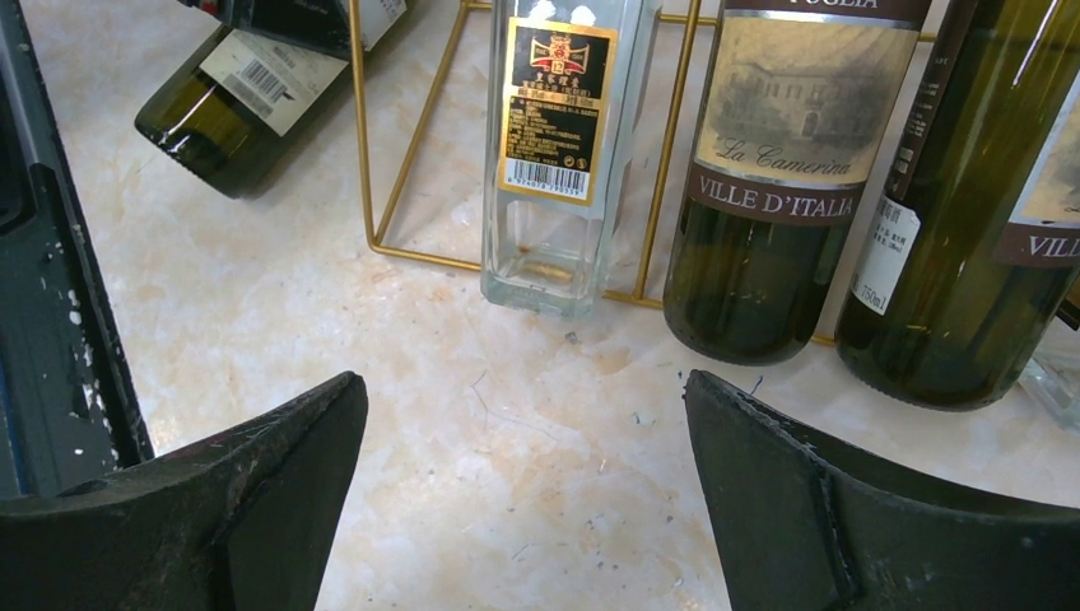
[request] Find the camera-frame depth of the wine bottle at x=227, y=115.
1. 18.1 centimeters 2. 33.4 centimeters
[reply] 2.
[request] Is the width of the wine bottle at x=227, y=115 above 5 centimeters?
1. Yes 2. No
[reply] 1.
